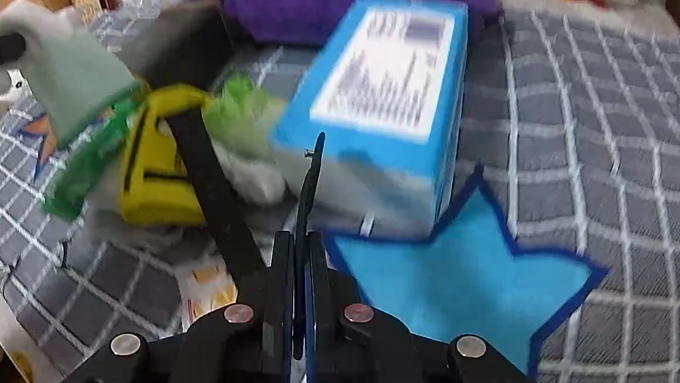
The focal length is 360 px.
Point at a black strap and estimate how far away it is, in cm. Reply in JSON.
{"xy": [215, 179], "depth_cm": 20.7}
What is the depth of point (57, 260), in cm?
22.9
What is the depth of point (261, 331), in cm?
7.5
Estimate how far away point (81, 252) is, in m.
0.231
